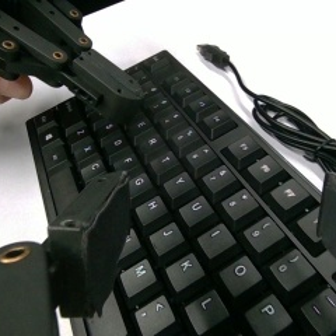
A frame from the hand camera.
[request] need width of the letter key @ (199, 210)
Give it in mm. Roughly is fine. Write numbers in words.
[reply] fifteen millimetres
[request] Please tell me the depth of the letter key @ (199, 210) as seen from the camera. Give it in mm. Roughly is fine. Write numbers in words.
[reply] one hundred fifty millimetres
